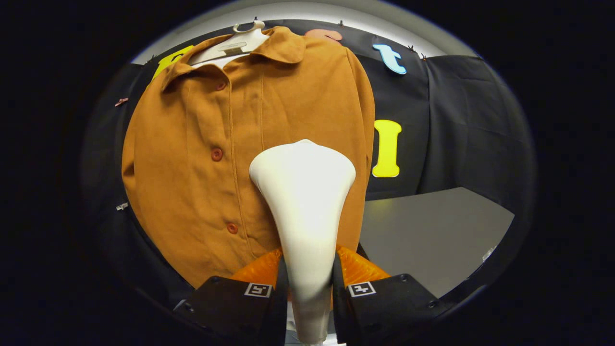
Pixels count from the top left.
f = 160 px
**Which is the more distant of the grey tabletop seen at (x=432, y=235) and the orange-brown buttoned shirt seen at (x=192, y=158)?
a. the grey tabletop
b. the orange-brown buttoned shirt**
a

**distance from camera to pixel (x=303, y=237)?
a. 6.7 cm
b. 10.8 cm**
b

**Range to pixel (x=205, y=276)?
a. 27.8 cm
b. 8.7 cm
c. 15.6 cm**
c

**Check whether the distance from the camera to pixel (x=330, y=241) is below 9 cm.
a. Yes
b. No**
b

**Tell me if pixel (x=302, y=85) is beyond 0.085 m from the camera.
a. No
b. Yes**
b

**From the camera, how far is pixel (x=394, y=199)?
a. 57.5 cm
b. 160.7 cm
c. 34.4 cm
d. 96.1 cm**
c

